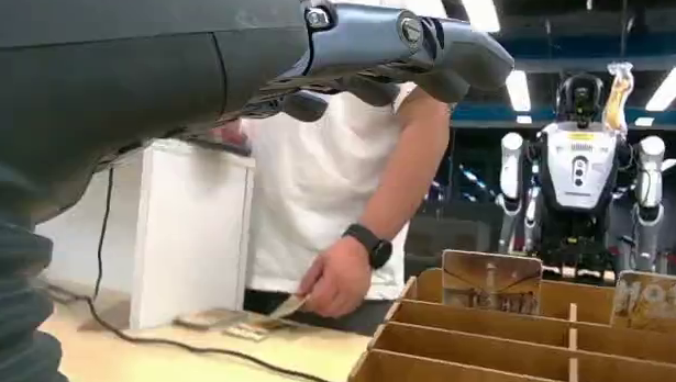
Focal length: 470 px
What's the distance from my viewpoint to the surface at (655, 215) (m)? That's 1.805 metres.
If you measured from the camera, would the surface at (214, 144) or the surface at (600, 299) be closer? the surface at (600, 299)
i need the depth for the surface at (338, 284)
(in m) About 0.626 metres from the camera.
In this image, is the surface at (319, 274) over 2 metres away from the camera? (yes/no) no
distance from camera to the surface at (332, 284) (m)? About 0.625 metres.
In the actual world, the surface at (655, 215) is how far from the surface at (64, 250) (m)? The distance is about 2.015 metres.
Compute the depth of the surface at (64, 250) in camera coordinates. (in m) It's 0.890 metres away.
